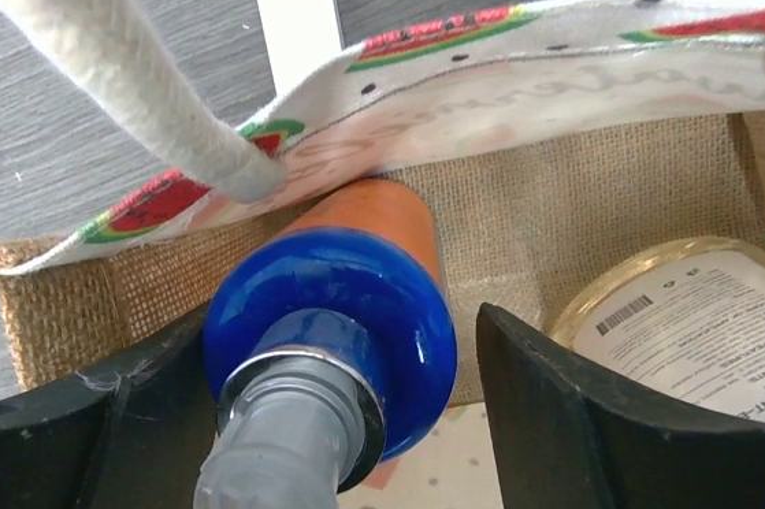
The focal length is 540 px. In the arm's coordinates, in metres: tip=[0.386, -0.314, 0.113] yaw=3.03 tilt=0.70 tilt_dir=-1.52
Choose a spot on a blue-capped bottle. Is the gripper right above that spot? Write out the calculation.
Blue-capped bottle: pixel (329, 337)
Where the gripper would land: (353, 312)
Gap right in the image ≈ 0.002 m
Gap up in the image ≈ 0.009 m, after correcting for the viewing angle (in raw pixels, the point is below the landing spot)
Image right, in the arm's axes = (cos(yaw), sin(yaw)) = (cos(3.03), sin(3.03)) = (-0.994, 0.111)
Image up, in the arm's axes = (-sin(yaw), cos(yaw)) = (-0.111, -0.994)
Move = gap right × image right + gap up × image up = 0.002 × (-0.994, 0.111) + 0.009 × (-0.111, -0.994) = (-0.003, -0.009) m
New position = tip + move = (0.386, -0.314) + (-0.003, -0.009) = (0.383, -0.323) m
Length of the move = √((-0.003)² + (-0.009)²) = 0.009 m
Lined up (within 0.02 m)? 0.009 < 0.02, so yes
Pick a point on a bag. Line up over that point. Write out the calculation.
Bag: pixel (632, 81)
Where the gripper would land: (353, 312)
Gap right in the image ≈ 0.073 m
Gap up in the image ≈ 0.064 m
Image right, in the arm's axes = (cos(yaw), sin(yaw)) = (cos(3.03), sin(3.03)) = (-0.994, 0.111)
Image up, in the arm's axes = (-sin(yaw), cos(yaw)) = (-0.111, -0.994)
Move = gap right × image right + gap up × image up = 0.073 × (-0.994, 0.111) + 0.064 × (-0.111, -0.994) = (-0.080, -0.056) m
New position = tip + move = (0.386, -0.314) + (-0.080, -0.056) = (0.306, -0.370) m
Length of the move = √((-0.080)² + (-0.056)²) = 0.098 m
Lined up before the move (within 0.02 m)? 0.098 ≥ 0.02, so no
